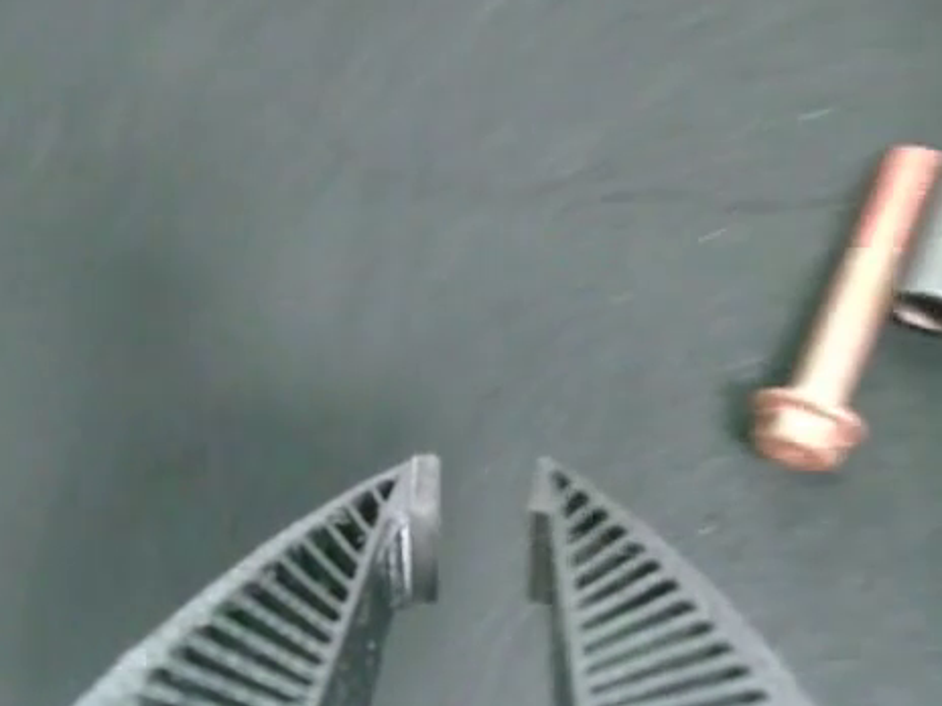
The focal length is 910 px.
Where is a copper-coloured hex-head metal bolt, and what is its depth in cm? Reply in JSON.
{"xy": [809, 429], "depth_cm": 16.8}
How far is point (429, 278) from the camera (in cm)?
21.3
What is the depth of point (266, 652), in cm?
9.3
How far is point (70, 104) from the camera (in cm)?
25.5
